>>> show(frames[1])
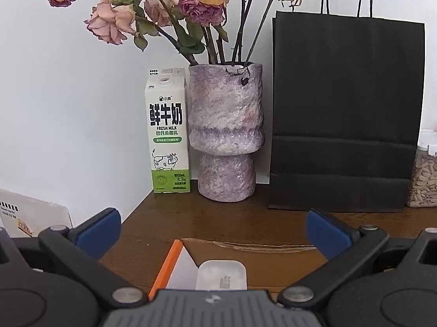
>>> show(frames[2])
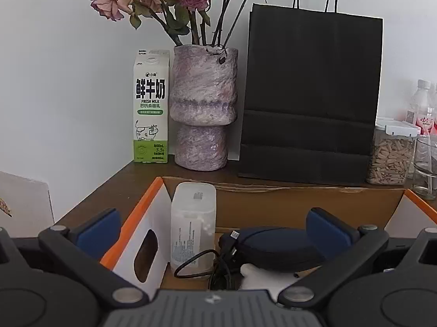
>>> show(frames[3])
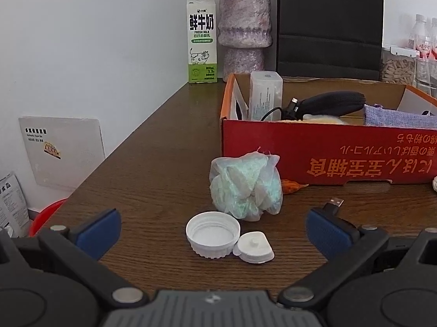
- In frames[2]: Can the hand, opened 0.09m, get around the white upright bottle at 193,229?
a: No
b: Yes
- b: Yes
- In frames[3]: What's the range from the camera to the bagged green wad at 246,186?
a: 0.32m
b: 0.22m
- b: 0.22m
